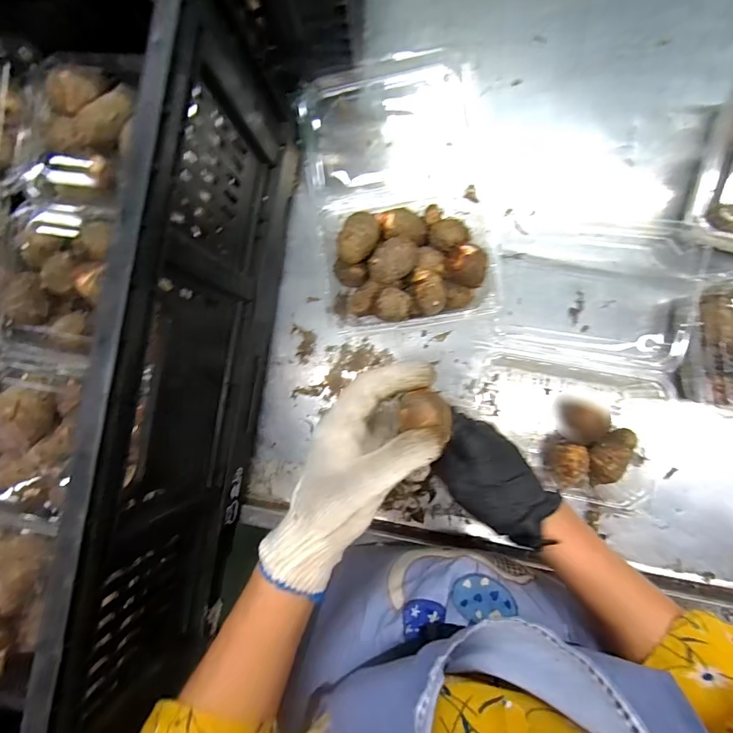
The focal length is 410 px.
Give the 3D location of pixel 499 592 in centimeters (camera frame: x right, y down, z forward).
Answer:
(10.7, 18.1, 32.9)

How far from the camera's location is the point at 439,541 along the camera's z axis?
0.45 meters

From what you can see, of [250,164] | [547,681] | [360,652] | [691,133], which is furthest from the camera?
[691,133]

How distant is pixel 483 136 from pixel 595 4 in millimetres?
177

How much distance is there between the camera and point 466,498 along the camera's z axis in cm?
31.0

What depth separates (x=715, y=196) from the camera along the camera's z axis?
359mm

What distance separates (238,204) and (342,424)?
23.8 centimetres

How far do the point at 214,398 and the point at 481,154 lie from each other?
0.37 metres

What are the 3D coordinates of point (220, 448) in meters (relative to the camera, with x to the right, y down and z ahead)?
(-0.143, 0.080, 0.401)

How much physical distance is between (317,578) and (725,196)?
0.45 metres

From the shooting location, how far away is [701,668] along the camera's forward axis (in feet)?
0.87

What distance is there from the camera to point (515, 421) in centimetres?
43.5

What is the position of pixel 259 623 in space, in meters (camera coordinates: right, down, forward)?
(-0.068, 0.164, 0.262)

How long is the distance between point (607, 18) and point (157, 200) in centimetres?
49.6

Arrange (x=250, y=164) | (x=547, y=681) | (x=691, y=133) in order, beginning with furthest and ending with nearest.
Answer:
(x=691, y=133) → (x=250, y=164) → (x=547, y=681)

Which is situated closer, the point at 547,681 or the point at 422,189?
the point at 547,681

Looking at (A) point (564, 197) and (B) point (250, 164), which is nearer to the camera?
(B) point (250, 164)

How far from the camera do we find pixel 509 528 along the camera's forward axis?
305mm

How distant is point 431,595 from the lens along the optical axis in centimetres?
32.4

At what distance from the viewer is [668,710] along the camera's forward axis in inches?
8.42

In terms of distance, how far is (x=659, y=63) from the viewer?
1.387ft

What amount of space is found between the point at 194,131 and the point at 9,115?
18.5cm

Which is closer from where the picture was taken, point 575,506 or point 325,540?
point 325,540
